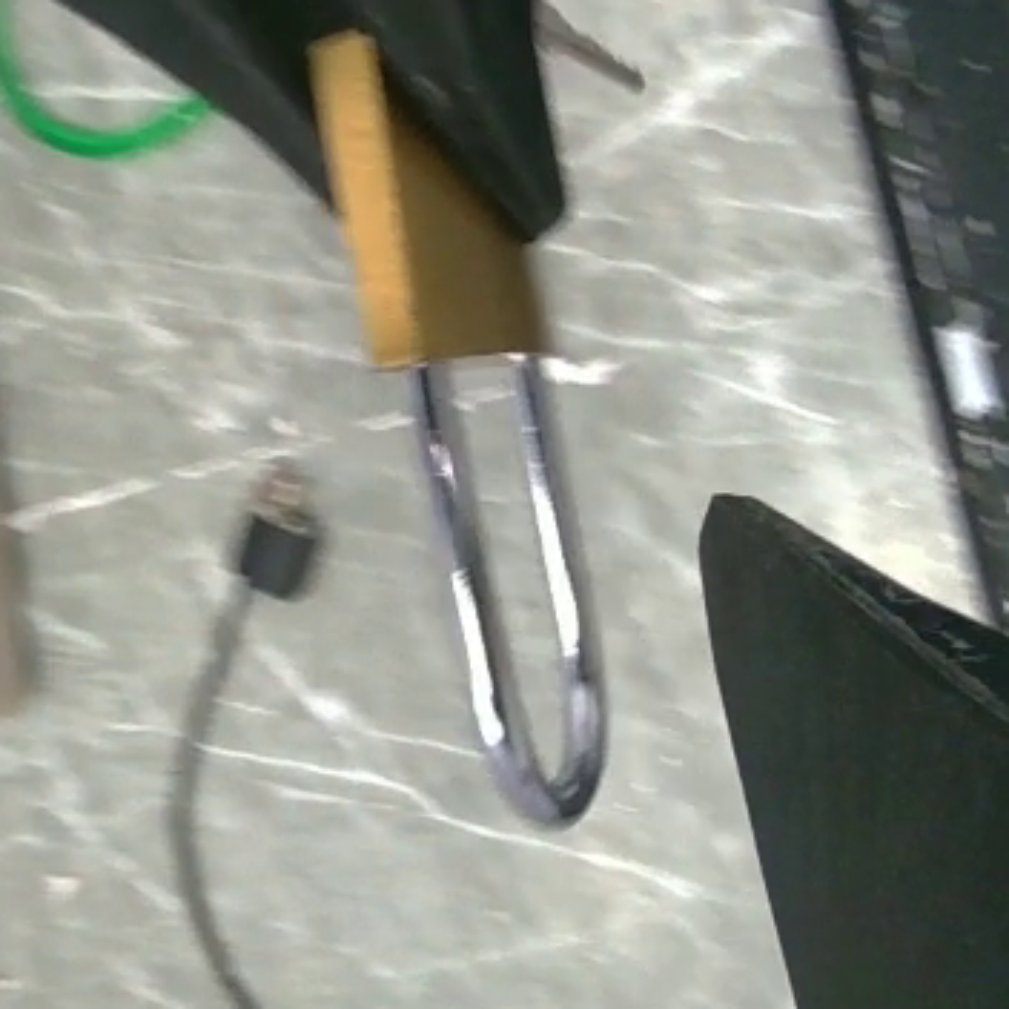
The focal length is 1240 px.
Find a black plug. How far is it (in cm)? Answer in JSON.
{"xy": [282, 534], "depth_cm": 51.9}
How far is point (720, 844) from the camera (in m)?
0.451
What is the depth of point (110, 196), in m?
0.590
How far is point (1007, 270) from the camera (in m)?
0.407
